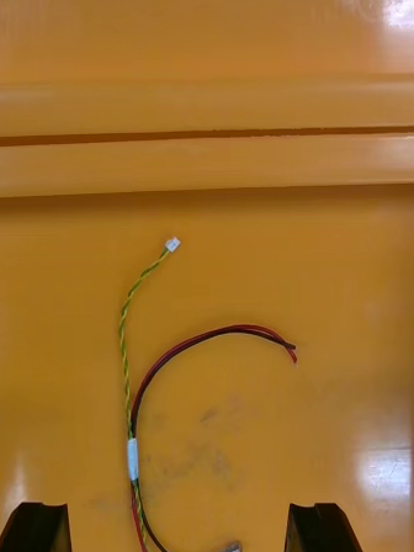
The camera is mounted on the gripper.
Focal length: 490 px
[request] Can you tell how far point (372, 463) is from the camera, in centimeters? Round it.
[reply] About 25 centimeters.
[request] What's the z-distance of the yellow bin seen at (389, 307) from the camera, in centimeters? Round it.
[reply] About 23 centimeters.
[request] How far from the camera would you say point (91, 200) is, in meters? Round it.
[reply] About 0.21 meters.
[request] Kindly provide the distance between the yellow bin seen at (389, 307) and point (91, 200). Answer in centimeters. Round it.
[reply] About 14 centimeters.
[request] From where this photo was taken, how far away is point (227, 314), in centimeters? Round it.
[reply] About 23 centimeters.
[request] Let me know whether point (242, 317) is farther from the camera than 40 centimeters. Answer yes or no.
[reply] No.
